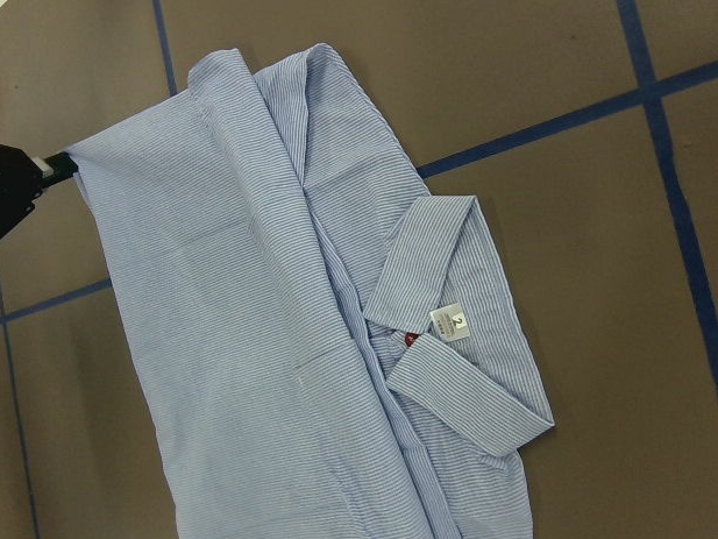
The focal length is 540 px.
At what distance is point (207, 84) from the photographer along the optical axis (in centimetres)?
49.4

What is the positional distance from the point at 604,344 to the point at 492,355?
0.236ft

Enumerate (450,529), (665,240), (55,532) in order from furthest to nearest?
1. (55,532)
2. (450,529)
3. (665,240)

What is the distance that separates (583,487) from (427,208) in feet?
0.71

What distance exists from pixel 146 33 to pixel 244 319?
1.064 ft

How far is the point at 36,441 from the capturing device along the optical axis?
0.69 m

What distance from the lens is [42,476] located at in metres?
0.69

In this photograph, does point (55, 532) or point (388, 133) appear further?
point (55, 532)

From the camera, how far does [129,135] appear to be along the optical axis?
54.1cm

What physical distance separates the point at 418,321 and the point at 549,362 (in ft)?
0.31

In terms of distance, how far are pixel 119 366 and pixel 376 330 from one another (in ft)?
1.11

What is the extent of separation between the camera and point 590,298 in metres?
0.35

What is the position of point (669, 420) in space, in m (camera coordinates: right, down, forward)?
(0.190, 0.093, 0.329)

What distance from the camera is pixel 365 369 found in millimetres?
410

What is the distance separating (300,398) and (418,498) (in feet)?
0.39

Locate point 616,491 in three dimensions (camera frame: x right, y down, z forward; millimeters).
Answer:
(165, 143, 345)

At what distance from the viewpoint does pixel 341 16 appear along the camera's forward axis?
1.428 feet

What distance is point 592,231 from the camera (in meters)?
0.35

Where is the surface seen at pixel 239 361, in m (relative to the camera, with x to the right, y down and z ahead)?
(-0.107, 0.082, 0.481)

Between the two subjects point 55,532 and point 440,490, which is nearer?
point 440,490

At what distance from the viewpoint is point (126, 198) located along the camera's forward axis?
549 millimetres

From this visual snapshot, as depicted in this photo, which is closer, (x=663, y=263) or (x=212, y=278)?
(x=663, y=263)

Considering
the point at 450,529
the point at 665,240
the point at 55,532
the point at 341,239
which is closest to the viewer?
the point at 665,240
